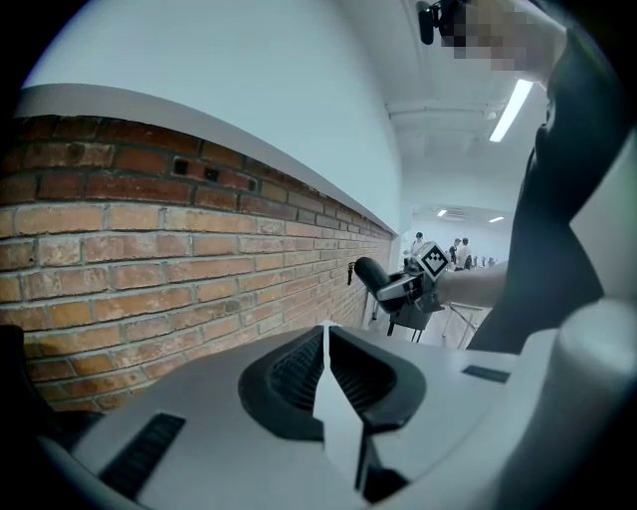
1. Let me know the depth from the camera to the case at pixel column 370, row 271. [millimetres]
I'd say 347 mm.
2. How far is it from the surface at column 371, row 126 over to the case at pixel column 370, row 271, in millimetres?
1041 mm or so.
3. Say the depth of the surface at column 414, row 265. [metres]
I'd say 0.317 m.
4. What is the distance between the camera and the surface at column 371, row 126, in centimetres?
I'd estimate 80.0 cm.
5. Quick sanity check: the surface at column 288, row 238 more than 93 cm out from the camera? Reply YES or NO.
NO.
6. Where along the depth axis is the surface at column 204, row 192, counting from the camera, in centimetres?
Maybe 29.3 cm.
